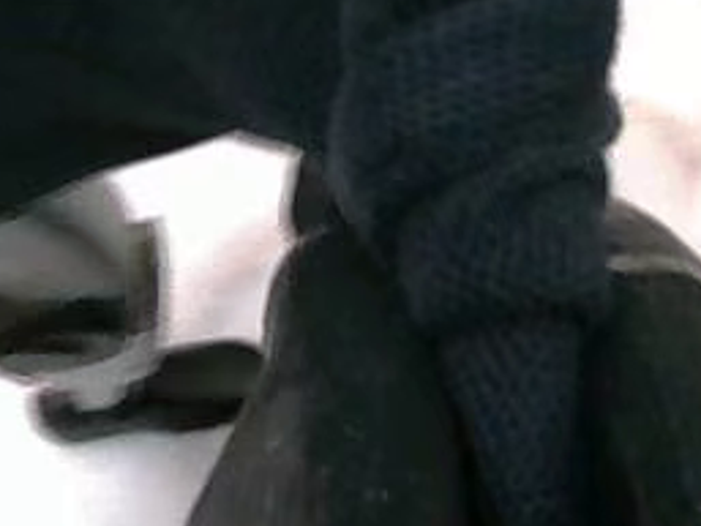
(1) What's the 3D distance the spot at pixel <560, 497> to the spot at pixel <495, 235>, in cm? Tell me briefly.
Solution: About 1.6 cm, straight-line.
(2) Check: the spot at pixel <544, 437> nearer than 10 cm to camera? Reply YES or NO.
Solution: YES
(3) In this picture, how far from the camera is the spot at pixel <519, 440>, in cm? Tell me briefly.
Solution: That's 6.2 cm.
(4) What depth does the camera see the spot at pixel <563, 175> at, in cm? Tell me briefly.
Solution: That's 6.7 cm.
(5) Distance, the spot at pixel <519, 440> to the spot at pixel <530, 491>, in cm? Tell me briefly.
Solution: Estimated: 0.3 cm.
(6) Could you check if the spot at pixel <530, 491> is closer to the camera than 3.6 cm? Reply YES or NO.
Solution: NO
